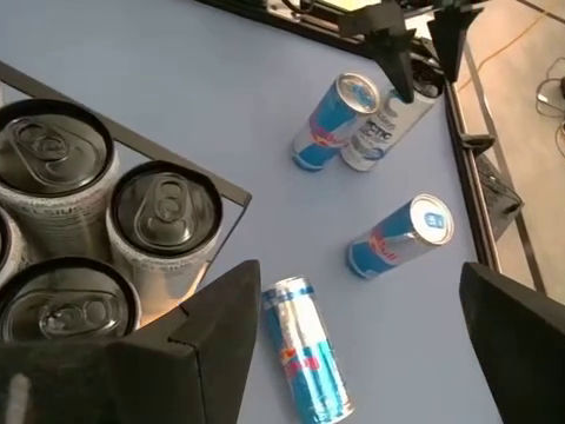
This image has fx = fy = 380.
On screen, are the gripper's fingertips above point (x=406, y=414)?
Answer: yes
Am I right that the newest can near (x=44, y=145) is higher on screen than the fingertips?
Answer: yes
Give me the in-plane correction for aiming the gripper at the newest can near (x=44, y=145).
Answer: left by 146 mm; up by 24 mm
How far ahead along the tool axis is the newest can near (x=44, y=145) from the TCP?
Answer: about 79 mm
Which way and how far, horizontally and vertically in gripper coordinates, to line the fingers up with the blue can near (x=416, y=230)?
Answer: right by 64 mm; down by 83 mm
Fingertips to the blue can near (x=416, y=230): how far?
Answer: about 252 mm
